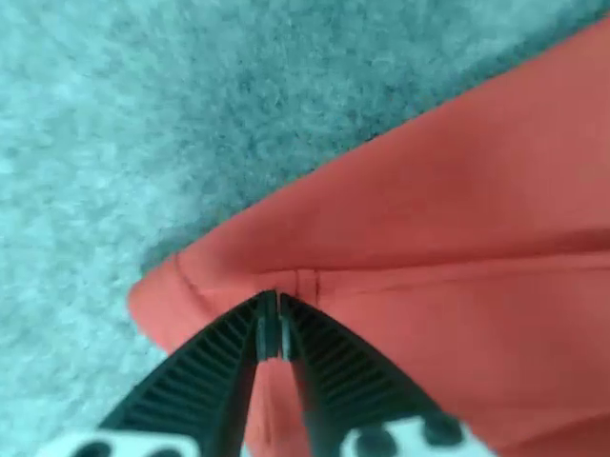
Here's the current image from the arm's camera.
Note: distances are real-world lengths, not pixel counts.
The segment joining the spot at (312,43) and the spot at (335,34) has a length of 7 millimetres.
In this image, the depth of the spot at (187,104) is roughly 124 millimetres.
The depth of the spot at (177,137) is 127 millimetres.
